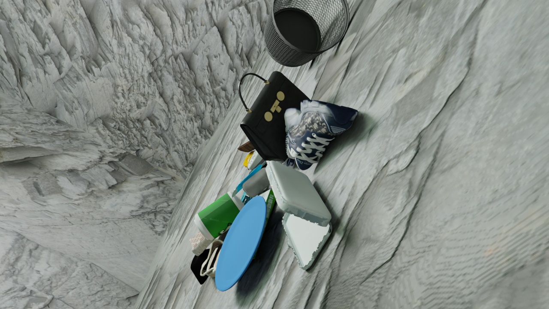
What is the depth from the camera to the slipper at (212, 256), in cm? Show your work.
Opposite edges: (217, 238), (207, 276)
Real size across the view ≈ 10.8 cm
Size in the image = √((217 - 207)² + (276 - 238)²) = 39 px
Focal length ≈ 390 px
Distance from the camera = focal length × real size / size in the image = 390 × 10.8 / 39 = 108.0 cm
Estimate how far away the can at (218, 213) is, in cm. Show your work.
Opposite edges: (199, 230), (241, 201)
Real size across the view ≈ 14.6 cm
Size in the image = √((241 - 199)² + (230 - 201)²) = 51 px
Distance from the camera = focal length × real size / size in the image = 390 × 14.6 / 51 = 111.6 cm
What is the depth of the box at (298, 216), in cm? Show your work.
Opposite edges: (273, 161), (307, 269)
Real size across the view ≈ 20.3 cm
Size in the image = √((307 - 273)² + (269 - 161)²) = 113 px
Distance from the camera = focal length × real size / size in the image = 390 × 20.3 / 113 = 70.1 cm
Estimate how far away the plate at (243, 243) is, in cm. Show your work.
Opposite edges: (261, 196), (220, 291)
Real size across the view ≈ 23.2 cm
Size in the image = √((261 - 220)² + (291 - 196)²) = 103 px
Distance from the camera = focal length × real size / size in the image = 390 × 23.2 / 103 = 87.8 cm
